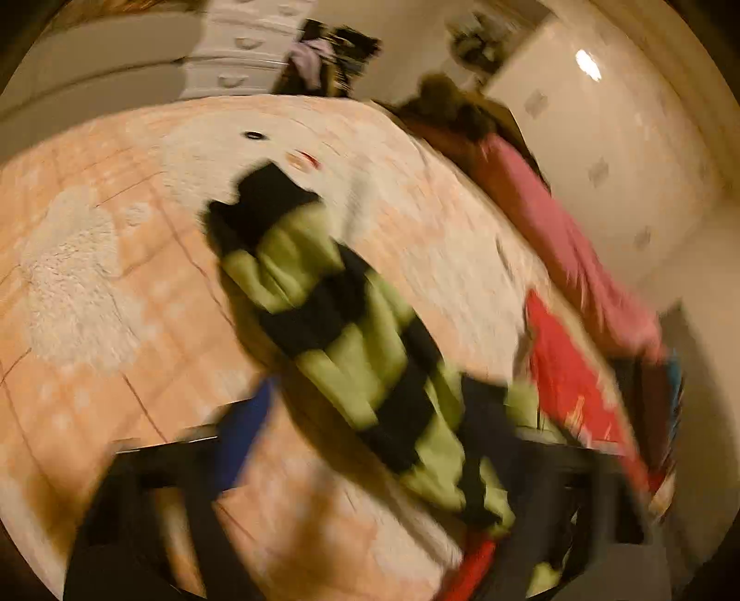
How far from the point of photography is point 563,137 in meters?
1.670

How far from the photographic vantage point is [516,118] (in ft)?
5.821

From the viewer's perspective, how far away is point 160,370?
122 millimetres

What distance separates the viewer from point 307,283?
178 mm

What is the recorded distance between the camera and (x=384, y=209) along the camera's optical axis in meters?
0.341

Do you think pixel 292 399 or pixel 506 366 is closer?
pixel 292 399

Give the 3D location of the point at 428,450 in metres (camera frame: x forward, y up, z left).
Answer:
(0.159, -0.091, -0.038)

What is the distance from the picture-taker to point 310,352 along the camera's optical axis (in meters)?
0.150

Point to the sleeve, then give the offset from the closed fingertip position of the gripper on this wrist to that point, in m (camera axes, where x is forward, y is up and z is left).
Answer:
[351, 351], offset (0.038, 0.007, 0.010)

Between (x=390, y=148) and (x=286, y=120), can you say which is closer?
(x=286, y=120)

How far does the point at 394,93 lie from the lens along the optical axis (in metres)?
2.523

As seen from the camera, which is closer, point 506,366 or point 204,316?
point 204,316

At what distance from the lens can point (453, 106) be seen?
0.644 metres

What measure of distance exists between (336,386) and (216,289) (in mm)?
101

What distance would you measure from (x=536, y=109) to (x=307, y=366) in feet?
8.762

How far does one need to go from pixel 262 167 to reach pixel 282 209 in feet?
0.136

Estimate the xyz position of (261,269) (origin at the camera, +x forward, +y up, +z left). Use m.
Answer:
(0.170, 0.022, 0.067)

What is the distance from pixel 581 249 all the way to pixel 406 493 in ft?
2.837
